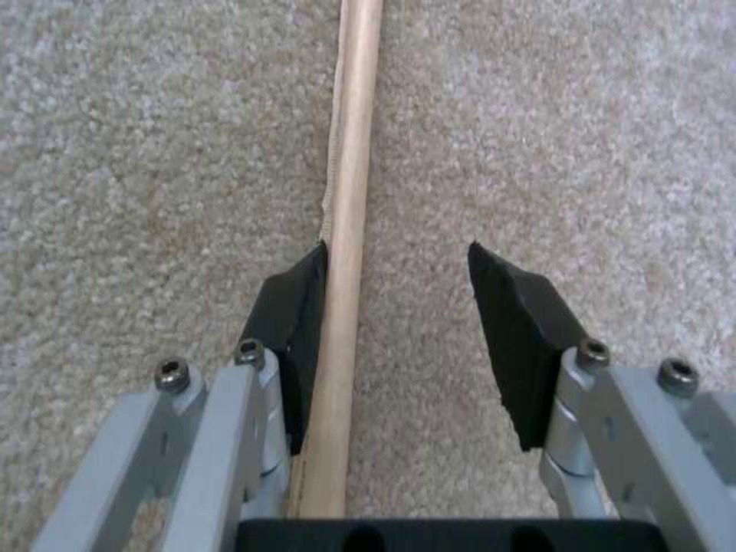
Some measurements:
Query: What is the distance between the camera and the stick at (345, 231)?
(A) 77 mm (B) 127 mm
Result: B
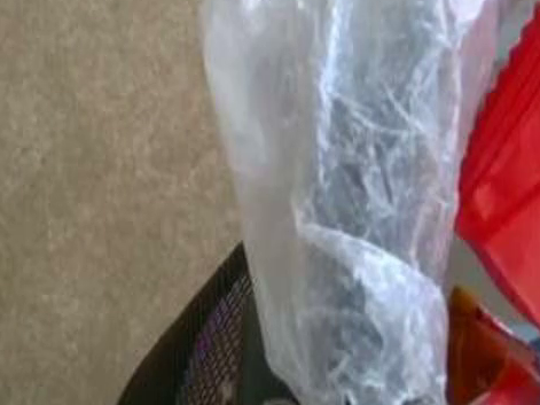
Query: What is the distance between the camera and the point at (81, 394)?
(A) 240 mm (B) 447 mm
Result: B
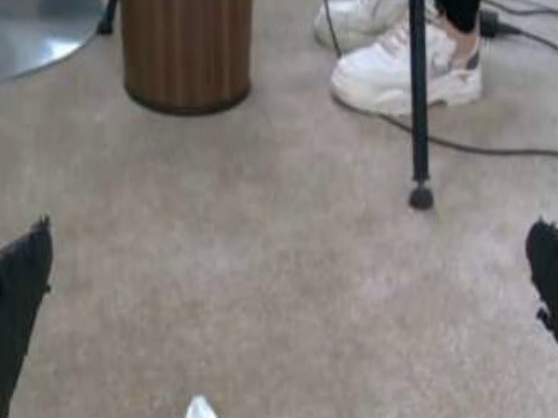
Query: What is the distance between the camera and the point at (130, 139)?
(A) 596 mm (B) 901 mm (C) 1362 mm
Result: B
